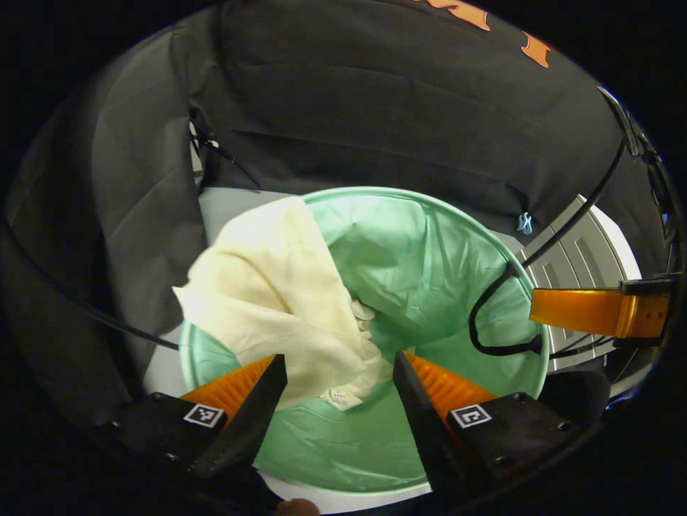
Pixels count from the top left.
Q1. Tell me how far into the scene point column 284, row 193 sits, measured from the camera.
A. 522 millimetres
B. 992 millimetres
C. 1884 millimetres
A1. B

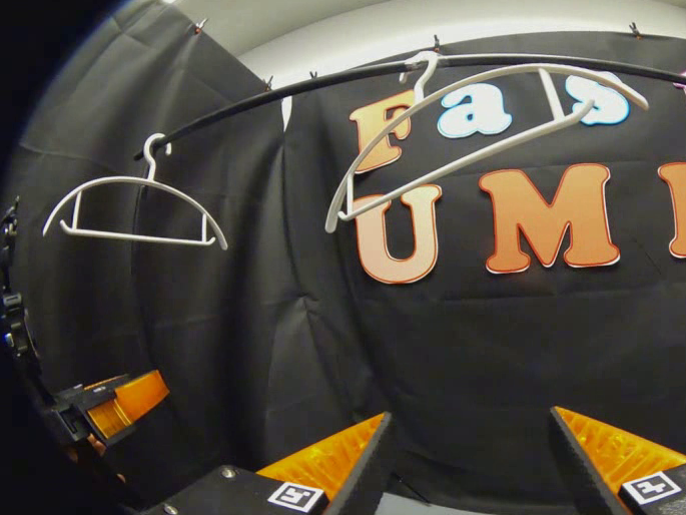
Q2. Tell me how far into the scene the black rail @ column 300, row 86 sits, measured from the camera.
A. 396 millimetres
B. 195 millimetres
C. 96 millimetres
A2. A

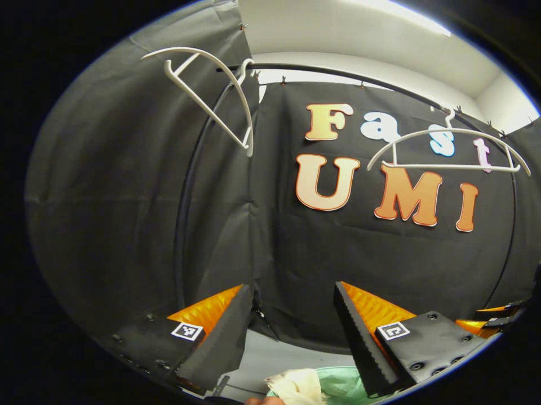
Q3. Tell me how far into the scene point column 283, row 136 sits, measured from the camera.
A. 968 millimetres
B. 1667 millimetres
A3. A

